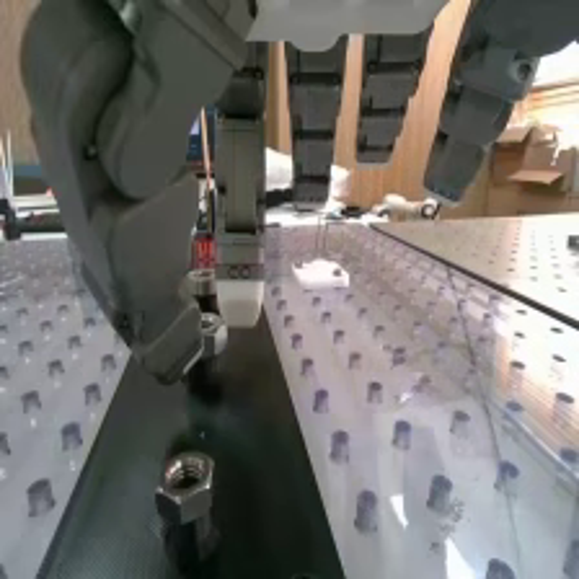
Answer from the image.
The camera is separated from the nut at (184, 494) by eight centimetres.
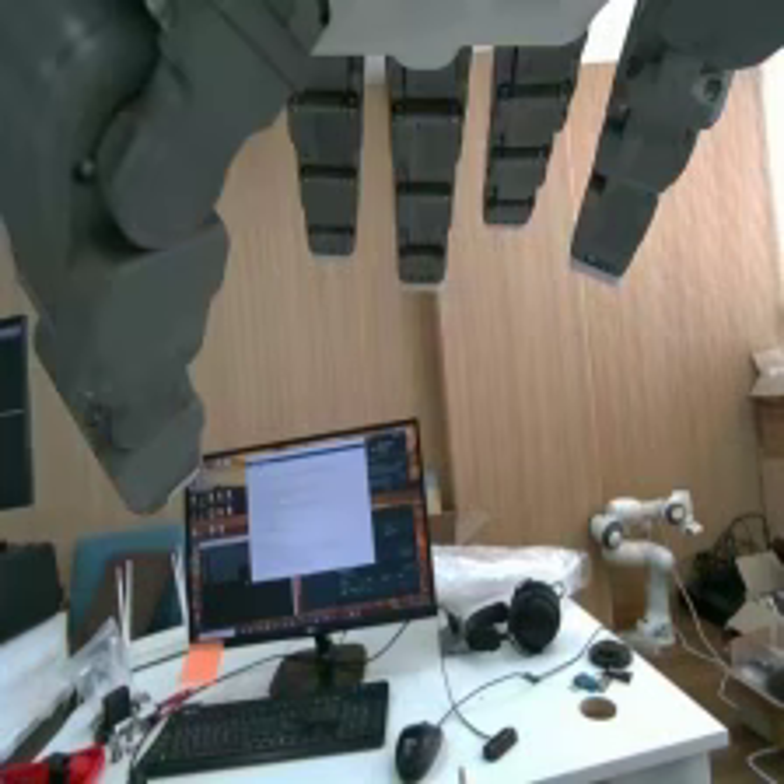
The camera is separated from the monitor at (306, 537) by one hundred four centimetres.
